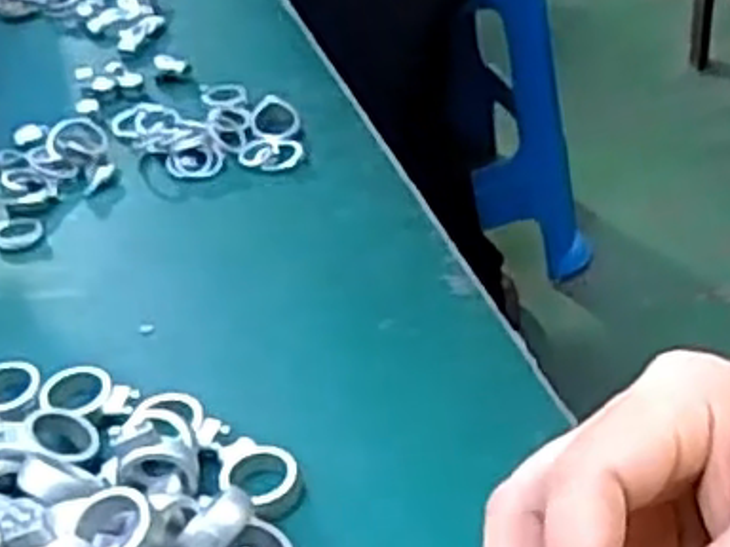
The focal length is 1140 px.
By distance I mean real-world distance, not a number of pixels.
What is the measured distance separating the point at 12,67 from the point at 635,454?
491mm

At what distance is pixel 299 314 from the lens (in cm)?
46.6

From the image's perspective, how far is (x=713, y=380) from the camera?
0.857 ft

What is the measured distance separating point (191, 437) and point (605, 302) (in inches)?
43.77

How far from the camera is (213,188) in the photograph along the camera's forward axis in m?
0.538

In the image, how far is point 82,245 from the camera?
51.5 cm

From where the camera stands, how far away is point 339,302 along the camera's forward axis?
468 millimetres

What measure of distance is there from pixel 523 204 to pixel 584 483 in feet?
4.085

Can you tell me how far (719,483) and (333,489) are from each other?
0.542 feet

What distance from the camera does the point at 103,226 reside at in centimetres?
52.7

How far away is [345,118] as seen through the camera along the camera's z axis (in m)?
0.570

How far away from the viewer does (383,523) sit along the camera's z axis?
37.6 centimetres

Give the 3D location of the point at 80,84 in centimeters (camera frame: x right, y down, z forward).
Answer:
(-14.1, -9.3, 60.9)

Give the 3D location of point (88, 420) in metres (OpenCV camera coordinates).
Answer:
(-0.097, 0.053, 0.416)

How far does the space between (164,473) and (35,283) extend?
0.468 feet

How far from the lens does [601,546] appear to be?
0.771ft

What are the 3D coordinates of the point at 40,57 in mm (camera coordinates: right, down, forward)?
(-170, -113, 650)
